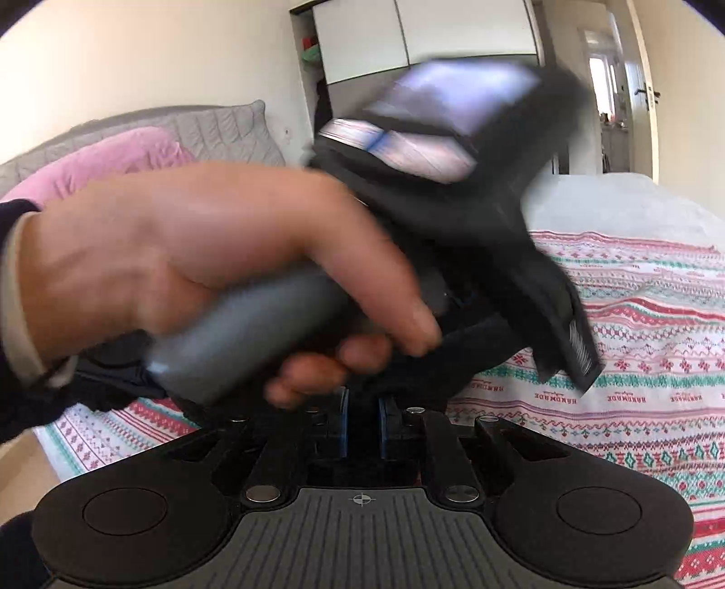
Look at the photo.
Q: Can you tell me which is farther away, the grey pillow at (217, 127) or the doorway at (607, 91)?
A: The doorway, it's more distant.
Q: The spot at (442, 44): more than 300 cm from the lens or not? (Y/N)
A: N
Q: 20 cm — is the pink pillow at (104, 158) closer than that to the camera? (Y/N)
A: N
Q: Along the viewing direction, how far away is the spot at (621, 108)? Report lengths in cm.
A: Depth: 241.6 cm.
